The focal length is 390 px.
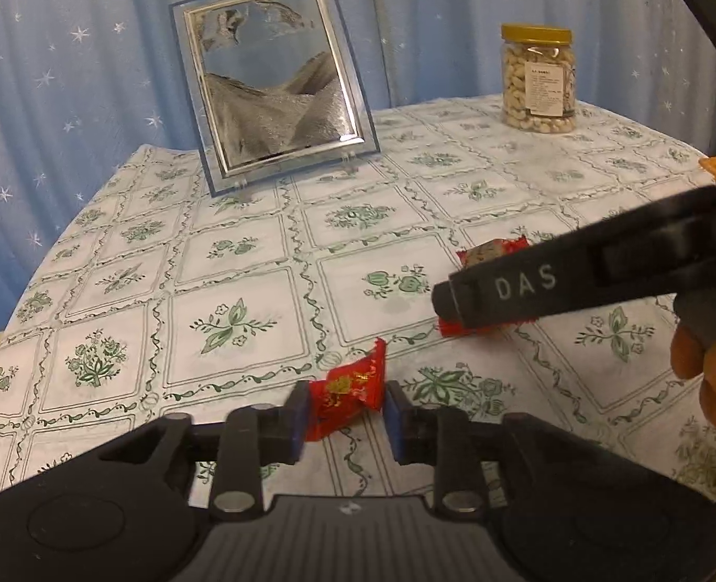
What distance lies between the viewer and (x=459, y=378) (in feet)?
0.57

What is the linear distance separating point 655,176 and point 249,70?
42.3 cm

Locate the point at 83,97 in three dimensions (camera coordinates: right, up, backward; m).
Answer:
(-0.449, 0.321, -0.469)

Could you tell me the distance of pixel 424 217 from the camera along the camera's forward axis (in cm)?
28.2

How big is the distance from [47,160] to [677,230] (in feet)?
2.61

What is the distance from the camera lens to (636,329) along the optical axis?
17.7cm

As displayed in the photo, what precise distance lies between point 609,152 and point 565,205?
0.570 feet

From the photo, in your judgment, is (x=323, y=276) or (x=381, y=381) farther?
(x=323, y=276)

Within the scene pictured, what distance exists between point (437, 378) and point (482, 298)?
0.221 feet

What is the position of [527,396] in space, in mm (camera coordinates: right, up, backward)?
(77, -47, -161)

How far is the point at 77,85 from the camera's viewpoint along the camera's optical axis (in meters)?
0.45

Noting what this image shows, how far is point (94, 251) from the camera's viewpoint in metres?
0.32

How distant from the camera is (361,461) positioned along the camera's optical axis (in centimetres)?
14.9

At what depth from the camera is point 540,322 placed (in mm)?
193

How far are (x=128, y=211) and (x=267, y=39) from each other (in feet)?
0.79

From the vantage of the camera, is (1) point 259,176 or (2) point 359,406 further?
(1) point 259,176

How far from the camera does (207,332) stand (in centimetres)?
21.7

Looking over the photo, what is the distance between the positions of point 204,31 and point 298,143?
0.16m

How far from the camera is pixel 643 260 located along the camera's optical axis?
0.07m

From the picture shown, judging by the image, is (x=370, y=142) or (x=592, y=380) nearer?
(x=592, y=380)

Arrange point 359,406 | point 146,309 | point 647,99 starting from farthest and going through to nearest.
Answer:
point 647,99
point 146,309
point 359,406

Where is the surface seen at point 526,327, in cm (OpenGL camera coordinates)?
(8.8, -1.9, -19.2)

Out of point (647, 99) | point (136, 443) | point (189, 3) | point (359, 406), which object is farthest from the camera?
point (647, 99)
